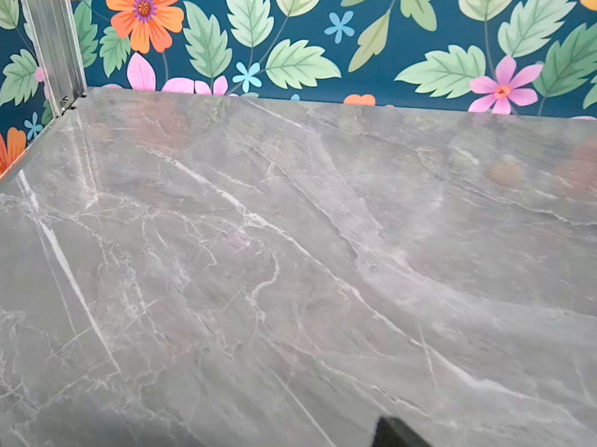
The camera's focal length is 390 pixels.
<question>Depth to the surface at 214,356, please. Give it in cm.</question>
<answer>20.2</answer>
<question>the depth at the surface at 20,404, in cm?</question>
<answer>16.3</answer>
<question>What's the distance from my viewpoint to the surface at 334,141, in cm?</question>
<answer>38.2</answer>
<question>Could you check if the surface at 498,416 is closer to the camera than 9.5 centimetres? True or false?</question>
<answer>false</answer>
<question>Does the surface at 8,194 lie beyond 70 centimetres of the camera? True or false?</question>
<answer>false</answer>
